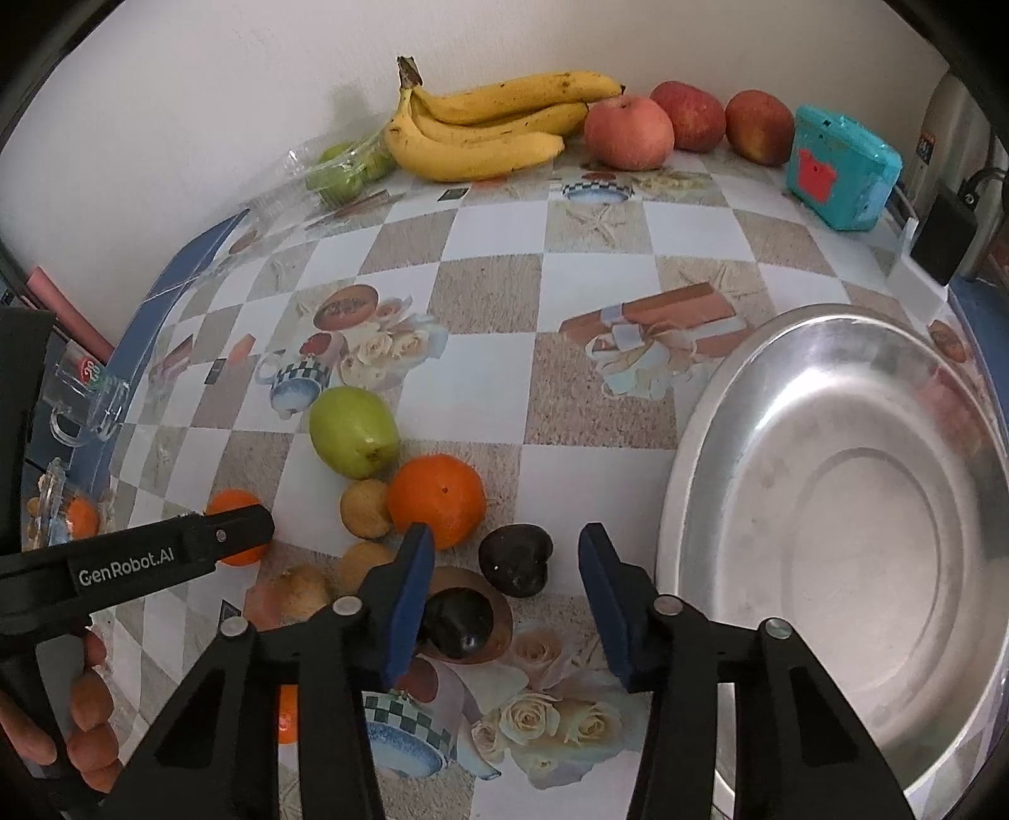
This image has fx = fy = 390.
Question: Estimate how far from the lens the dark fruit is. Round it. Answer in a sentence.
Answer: The dark fruit sits about 13 centimeters away.

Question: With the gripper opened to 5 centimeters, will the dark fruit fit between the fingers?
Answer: yep

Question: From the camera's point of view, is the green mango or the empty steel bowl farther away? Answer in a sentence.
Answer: The farther one is the green mango.

